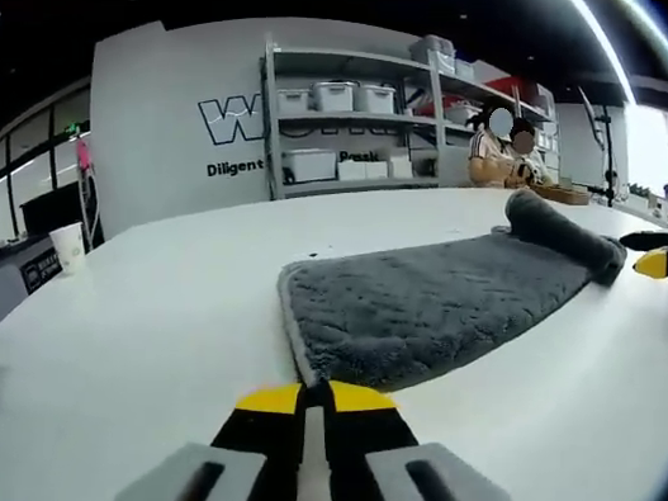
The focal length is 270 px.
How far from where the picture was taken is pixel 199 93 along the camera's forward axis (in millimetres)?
1963

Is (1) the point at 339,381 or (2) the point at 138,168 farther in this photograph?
(2) the point at 138,168

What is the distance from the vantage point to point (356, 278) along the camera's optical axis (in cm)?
21.0

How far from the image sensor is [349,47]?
2.302 meters

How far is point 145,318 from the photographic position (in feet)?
0.612

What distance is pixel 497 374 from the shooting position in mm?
119

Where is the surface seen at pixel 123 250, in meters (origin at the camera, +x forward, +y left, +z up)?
(0.420, 0.424, 0.006)

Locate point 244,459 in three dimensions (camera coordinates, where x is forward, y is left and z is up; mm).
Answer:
(57, 25, -60)

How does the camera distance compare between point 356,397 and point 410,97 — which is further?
point 410,97

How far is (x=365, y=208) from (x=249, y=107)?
2.199m

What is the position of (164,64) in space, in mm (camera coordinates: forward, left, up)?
(1689, 1544, 1814)

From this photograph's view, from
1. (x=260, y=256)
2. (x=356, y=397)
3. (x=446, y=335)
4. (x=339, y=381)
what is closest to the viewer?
(x=356, y=397)

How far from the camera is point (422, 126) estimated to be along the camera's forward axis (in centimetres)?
267.1

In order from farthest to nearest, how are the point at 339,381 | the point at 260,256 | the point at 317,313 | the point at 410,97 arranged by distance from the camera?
the point at 410,97 > the point at 260,256 > the point at 317,313 > the point at 339,381

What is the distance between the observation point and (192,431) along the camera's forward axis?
9.2 centimetres

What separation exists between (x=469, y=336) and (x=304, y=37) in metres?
3.039

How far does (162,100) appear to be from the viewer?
1.821 m

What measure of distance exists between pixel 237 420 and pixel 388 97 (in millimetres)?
2397

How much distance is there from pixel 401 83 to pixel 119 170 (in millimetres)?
3081

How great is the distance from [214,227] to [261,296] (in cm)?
36.2

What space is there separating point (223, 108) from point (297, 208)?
211.7 cm

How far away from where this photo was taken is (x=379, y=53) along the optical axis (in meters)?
2.430
